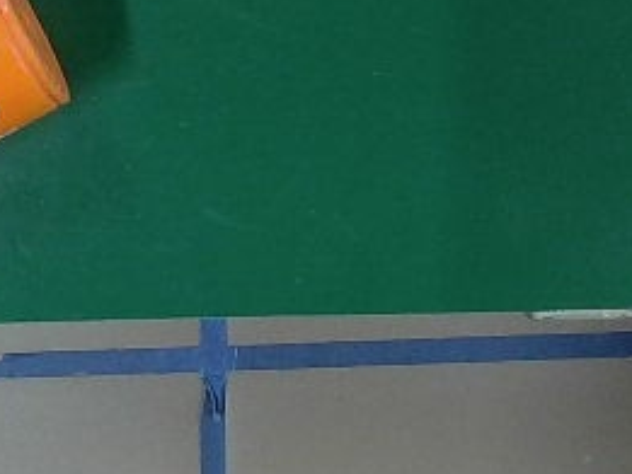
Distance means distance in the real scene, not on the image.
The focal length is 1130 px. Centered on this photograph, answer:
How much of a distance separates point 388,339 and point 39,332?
0.13m

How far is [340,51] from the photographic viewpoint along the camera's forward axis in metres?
0.34

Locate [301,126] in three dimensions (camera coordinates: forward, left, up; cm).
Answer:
(34.1, 0.5, 3.3)

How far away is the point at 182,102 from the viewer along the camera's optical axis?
0.34m

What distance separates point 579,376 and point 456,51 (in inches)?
6.05

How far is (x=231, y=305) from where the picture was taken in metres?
0.35

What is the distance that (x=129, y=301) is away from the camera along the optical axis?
0.34 m

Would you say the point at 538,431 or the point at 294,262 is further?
the point at 538,431

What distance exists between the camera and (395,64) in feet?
1.12

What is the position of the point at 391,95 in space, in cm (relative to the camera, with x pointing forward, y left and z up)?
(34.3, -2.2, 4.2)

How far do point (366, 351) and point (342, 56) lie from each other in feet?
0.42

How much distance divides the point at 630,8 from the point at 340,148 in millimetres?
92

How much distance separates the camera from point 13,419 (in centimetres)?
41.1

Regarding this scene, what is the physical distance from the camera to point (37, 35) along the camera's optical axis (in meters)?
0.30

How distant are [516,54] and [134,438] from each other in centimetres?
19.5

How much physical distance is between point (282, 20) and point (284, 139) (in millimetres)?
34

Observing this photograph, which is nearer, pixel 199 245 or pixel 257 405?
pixel 199 245

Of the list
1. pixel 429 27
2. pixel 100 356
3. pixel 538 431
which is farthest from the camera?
pixel 538 431

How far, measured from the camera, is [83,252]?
33.8cm

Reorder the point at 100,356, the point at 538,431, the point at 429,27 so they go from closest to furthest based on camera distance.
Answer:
the point at 429,27
the point at 100,356
the point at 538,431

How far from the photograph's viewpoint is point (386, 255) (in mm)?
351

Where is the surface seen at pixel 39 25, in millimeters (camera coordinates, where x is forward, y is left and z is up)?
(312, 77, 59)

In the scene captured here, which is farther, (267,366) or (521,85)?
(267,366)
